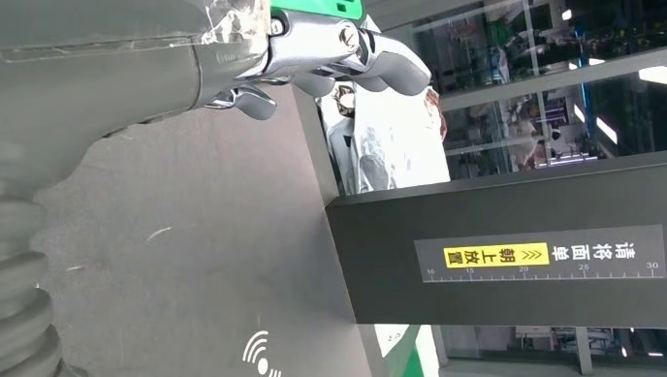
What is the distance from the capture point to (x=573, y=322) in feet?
1.30

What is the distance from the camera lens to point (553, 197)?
37.1 centimetres

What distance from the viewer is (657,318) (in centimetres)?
36.7

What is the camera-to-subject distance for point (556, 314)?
40.0 centimetres

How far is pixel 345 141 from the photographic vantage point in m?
0.54

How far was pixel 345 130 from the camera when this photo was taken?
1.760 ft

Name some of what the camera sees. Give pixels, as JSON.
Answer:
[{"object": "parcel", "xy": [394, 144]}, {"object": "plate", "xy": [200, 242]}]

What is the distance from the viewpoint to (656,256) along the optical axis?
0.35 metres
